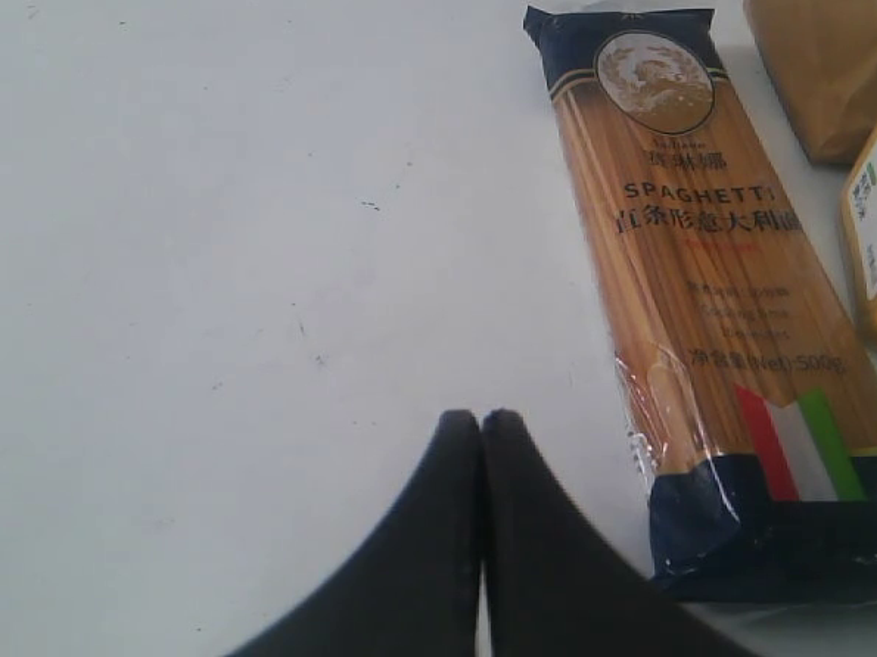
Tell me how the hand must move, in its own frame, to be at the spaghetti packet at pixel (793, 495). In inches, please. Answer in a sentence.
To touch the spaghetti packet at pixel (793, 495), the robot must shift its gripper 2.7 inches right, 1.2 inches down and 1.2 inches forward.

